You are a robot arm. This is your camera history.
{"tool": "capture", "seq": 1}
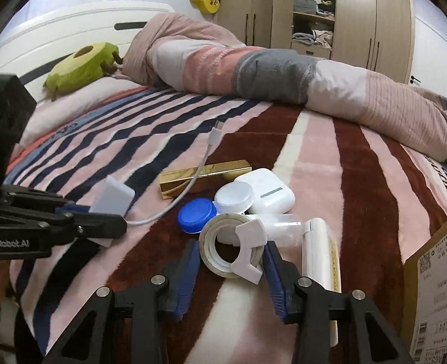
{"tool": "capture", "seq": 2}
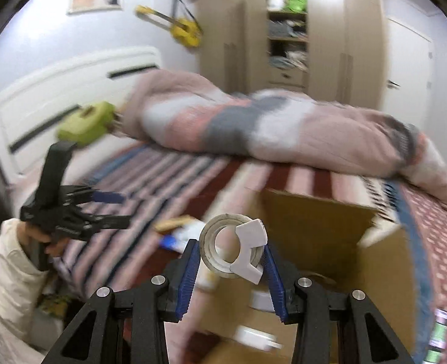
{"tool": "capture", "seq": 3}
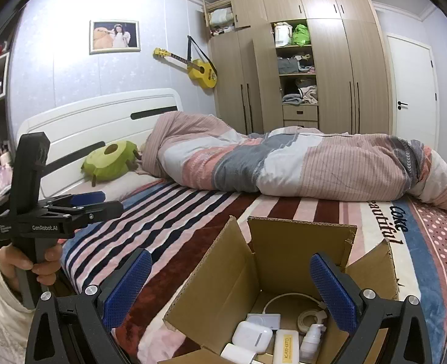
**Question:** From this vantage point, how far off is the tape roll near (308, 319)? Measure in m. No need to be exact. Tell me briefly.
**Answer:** 0.21 metres, roughly.

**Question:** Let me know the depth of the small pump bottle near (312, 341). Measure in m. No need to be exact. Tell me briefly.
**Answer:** I'd say 0.16 metres.

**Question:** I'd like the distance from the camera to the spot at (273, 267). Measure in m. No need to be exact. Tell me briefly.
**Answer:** Depth: 0.25 metres.

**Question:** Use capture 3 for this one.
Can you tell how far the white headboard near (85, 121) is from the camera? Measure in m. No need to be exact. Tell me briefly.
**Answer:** The camera is 0.95 metres from the white headboard near (85, 121).

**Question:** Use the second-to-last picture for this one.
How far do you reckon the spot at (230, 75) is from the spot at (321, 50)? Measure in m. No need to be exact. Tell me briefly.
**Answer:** Just about 1.06 metres.

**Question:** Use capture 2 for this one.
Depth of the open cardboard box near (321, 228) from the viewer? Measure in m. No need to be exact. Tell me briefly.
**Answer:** Approximately 0.20 metres.

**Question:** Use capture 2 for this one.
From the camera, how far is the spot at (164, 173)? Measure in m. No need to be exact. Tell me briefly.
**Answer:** 0.61 metres from the camera.

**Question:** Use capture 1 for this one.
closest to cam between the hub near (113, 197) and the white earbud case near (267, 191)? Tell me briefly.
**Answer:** The hub is nearer the lens.

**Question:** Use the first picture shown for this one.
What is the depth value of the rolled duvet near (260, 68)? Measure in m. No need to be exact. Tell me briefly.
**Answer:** It's 0.39 metres away.

